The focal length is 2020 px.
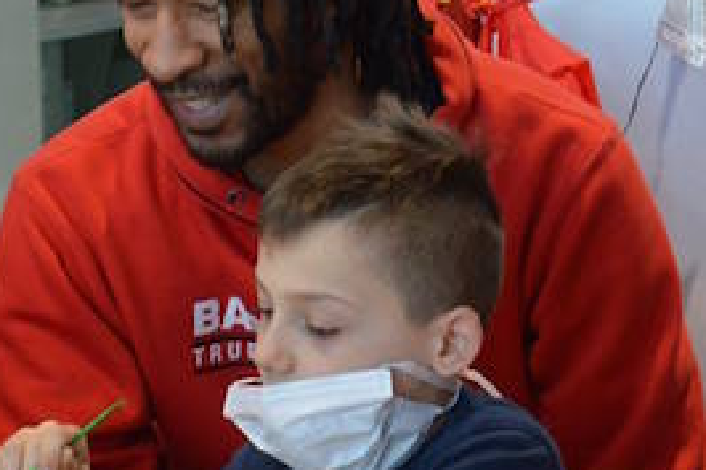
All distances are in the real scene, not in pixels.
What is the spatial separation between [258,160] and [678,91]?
1.72 meters

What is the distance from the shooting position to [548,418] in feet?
6.61

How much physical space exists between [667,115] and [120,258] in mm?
1794

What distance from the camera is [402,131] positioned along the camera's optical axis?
1.70m

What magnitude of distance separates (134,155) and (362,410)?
52 cm

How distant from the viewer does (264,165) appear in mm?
1940

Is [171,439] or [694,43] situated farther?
[694,43]

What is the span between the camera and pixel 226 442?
1.92m

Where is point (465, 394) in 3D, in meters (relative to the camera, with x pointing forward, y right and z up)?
(1.64, 0.09, -0.13)

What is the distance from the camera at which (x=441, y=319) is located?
163cm

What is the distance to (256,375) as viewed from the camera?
6.25ft

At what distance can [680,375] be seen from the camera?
2.03 metres

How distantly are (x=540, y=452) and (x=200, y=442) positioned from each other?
1.55 feet

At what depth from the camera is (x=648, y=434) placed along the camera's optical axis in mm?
2003

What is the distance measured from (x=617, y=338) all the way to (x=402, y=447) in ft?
1.46

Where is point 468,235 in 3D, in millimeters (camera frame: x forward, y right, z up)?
(1670, 96, 0)

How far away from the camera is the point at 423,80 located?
6.64 ft

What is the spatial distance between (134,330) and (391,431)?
418 mm

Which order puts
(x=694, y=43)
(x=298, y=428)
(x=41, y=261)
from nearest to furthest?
(x=298, y=428) < (x=41, y=261) < (x=694, y=43)

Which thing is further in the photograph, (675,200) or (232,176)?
(675,200)

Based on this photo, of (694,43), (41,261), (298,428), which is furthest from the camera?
(694,43)

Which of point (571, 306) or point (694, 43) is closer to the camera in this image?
point (571, 306)

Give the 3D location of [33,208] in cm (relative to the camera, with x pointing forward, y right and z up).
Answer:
(194, -30, 3)
